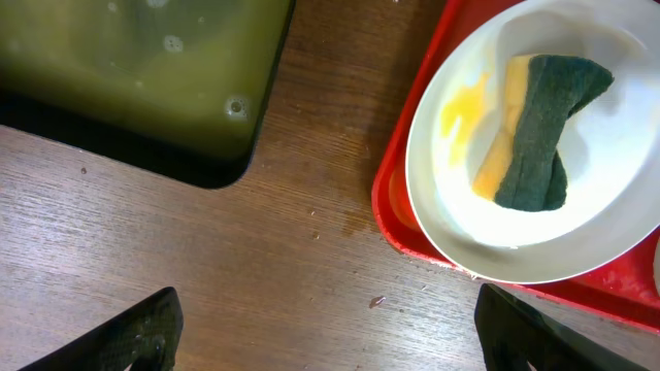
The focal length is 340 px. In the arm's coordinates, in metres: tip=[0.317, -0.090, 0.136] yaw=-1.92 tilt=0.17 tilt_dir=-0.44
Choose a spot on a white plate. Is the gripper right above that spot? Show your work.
White plate: pixel (514, 246)
Going straight down, the gripper lands at: (327, 175)
Offset right in the image ≈ 0.142 m
Offset up in the image ≈ -0.055 m
Image right, in the arm's axes = (cos(yaw), sin(yaw)) = (cos(-1.92), sin(-1.92)) = (-0.342, -0.940)
Image up, in the arm's axes = (-sin(yaw), cos(yaw)) = (0.940, -0.342)
Move = offset right · image right + offset up · image up = 0.142 · (-0.342, -0.940) + (-0.055) · (0.940, -0.342) = (-0.100, -0.115) m
Target = tip + move = (0.317, -0.090) + (-0.100, -0.115) = (0.217, -0.205) m
Length of the move = √((-0.100)² + (-0.115)²) = 0.152 m
Lined up (within 0.02 m)? 0.152 ≥ 0.02, so no
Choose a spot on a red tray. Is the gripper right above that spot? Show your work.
Red tray: pixel (613, 292)
Going straight down, the gripper lands at: (327, 175)
Offset right in the image ≈ 0.230 m
Offset up in the image ≈ -0.096 m
Image right, in the arm's axes = (cos(yaw), sin(yaw)) = (cos(-1.92), sin(-1.92)) = (-0.342, -0.940)
Image up, in the arm's axes = (-sin(yaw), cos(yaw)) = (0.940, -0.342)
Move = offset right · image right + offset up · image up = 0.230 · (-0.342, -0.940) + (-0.096) · (0.940, -0.342) = (-0.169, -0.183) m
Target = tip + move = (0.317, -0.090) + (-0.169, -0.183) = (0.148, -0.273) m
Length of the move = √((-0.169)² + (-0.183)²) = 0.249 m
Lined up (within 0.02 m)? 0.249 ≥ 0.02, so no
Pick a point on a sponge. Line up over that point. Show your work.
Sponge: pixel (555, 82)
Going straight down, the gripper lands at: (327, 175)
Offset right in the image ≈ 0.130 m
Offset up in the image ≈ 0.063 m
Image right, in the arm's axes = (cos(yaw), sin(yaw)) = (cos(-1.92), sin(-1.92)) = (-0.342, -0.940)
Image up, in the arm's axes = (-sin(yaw), cos(yaw)) = (0.940, -0.342)
Move = offset right · image right + offset up · image up = 0.130 · (-0.342, -0.940) + 0.063 · (0.940, -0.342) = (0.015, -0.144) m
Target = tip + move = (0.317, -0.090) + (0.015, -0.144) = (0.332, -0.234) m
Length of the move = √(0.015² + (-0.144)²) = 0.145 m
Lined up to begin with (within 0.02 m)? 0.145 ≥ 0.02, so no
